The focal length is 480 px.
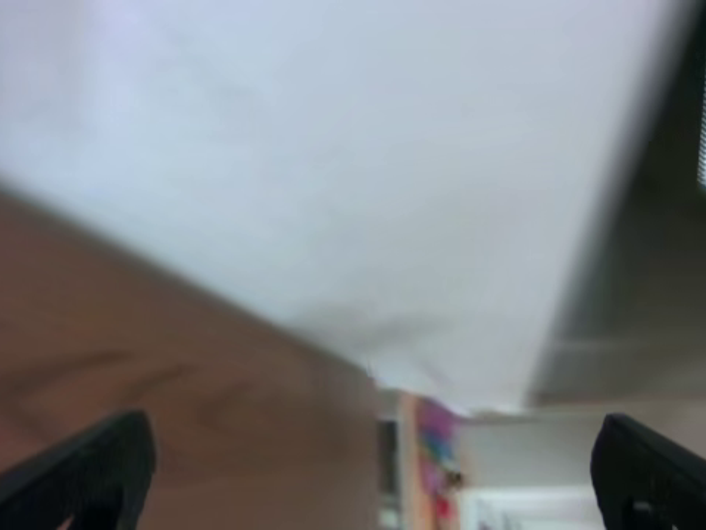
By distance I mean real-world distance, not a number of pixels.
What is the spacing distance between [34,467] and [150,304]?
33.8cm

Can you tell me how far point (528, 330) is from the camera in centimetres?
68.2

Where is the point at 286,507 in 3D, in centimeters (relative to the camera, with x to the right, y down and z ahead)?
(-7.9, 28.6, 56.6)

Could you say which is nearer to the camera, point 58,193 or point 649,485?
point 649,485

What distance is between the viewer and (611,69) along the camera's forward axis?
23.6cm

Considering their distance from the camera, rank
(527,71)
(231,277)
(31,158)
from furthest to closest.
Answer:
(231,277)
(31,158)
(527,71)

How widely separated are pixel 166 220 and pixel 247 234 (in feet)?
0.199

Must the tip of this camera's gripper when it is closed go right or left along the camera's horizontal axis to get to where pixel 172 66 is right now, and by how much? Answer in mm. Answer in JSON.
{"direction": "left", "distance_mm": 85}

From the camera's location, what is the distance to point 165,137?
0.267 meters

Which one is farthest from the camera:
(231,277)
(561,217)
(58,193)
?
(231,277)

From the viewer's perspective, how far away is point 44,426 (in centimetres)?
28.7

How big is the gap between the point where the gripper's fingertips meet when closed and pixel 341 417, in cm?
72.6

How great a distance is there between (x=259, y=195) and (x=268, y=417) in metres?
0.315

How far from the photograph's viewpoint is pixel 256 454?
51.6 centimetres

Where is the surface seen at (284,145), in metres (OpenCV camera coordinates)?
(-0.040, -0.070, 0.279)

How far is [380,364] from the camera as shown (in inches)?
34.09

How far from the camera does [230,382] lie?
484 millimetres

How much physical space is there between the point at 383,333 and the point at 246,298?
242mm

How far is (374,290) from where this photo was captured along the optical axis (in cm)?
52.0

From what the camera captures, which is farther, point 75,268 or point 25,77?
point 75,268

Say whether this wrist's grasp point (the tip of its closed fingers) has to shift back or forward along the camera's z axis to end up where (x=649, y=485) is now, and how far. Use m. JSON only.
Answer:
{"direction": "back", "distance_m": 0.021}

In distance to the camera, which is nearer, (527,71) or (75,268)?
(527,71)

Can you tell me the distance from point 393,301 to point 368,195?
0.785 feet

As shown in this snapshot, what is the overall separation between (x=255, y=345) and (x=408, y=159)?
32.0 centimetres

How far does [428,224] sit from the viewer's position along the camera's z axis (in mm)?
381

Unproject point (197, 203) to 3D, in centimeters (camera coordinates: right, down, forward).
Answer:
(-10.7, -4.2, 33.4)

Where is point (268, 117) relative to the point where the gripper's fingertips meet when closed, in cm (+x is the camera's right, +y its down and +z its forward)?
(-4.7, -11.2, 16.1)
